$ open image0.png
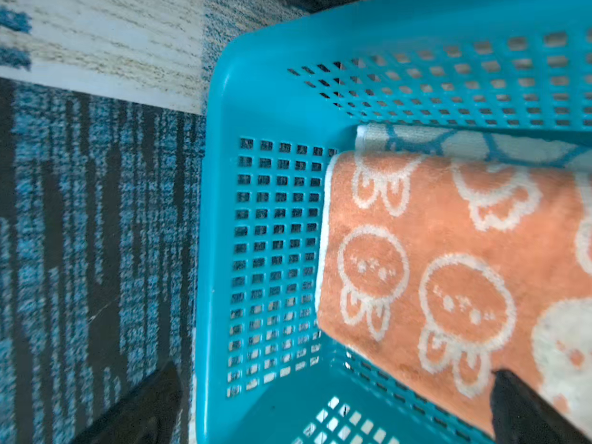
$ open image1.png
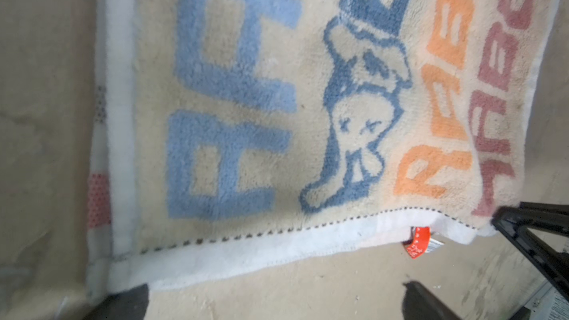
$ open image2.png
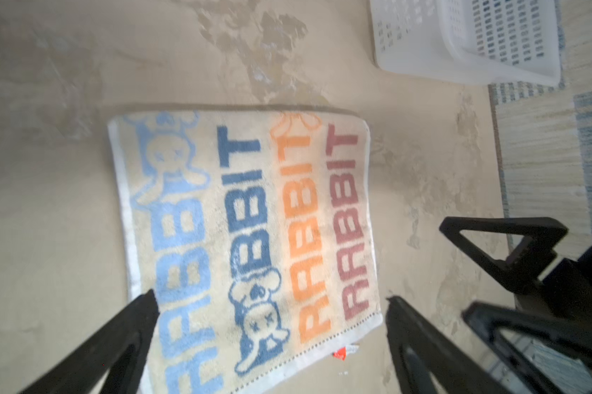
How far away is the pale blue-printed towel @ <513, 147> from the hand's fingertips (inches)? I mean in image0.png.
5.6
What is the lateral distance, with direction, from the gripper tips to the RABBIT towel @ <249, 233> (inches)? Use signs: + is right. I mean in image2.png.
-0.8
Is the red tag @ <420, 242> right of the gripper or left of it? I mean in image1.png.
right
